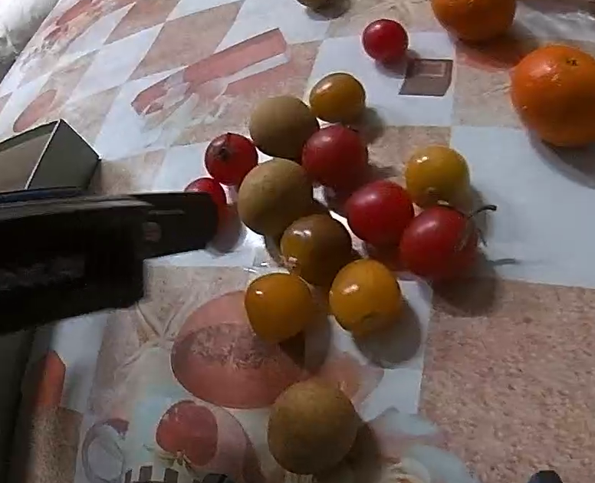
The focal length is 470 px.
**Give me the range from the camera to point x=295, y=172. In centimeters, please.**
Depth: 16 cm.

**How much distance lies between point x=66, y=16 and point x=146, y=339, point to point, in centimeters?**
Around 43 cm, point to point.

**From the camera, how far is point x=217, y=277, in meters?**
Approximately 0.17 m.

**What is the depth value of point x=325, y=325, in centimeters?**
Somewhere near 15 cm.

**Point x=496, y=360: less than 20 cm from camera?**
yes

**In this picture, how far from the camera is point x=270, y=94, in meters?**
The depth is 0.21 m.

